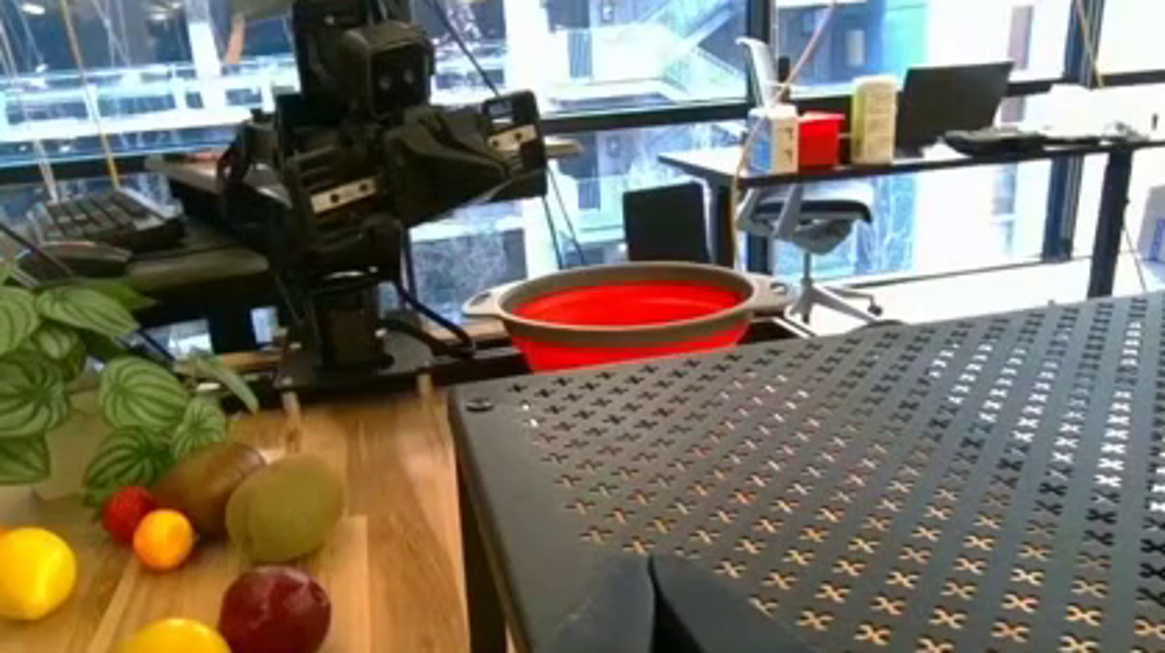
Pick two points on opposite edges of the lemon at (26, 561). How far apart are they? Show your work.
Real size: about 4.6 cm
Edges: (26, 529), (26, 618)
Size in the image = 618 - 529 = 89 px
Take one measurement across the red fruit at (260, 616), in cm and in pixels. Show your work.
Real size: about 4.7 cm
Edges: (221, 616), (329, 616)
Size in the image = 329 - 221 = 108 px
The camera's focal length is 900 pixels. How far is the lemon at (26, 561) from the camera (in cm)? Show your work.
Distance = focal length * real size / size in the image = 900 * 4.6 / 89 = 46.5 cm
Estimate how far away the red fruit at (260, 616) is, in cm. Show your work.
Distance = focal length * real size / size in the image = 900 * 4.7 / 108 = 39.2 cm
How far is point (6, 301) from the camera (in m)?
0.572
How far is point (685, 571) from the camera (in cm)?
10.1
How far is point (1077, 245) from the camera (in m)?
3.887
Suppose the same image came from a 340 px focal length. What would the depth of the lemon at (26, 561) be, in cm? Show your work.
Distance = focal length * real size / size in the image = 340 * 4.6 / 89 = 17.6 cm
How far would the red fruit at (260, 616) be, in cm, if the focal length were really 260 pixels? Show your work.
Distance = focal length * real size / size in the image = 260 * 4.7 / 108 = 11.3 cm
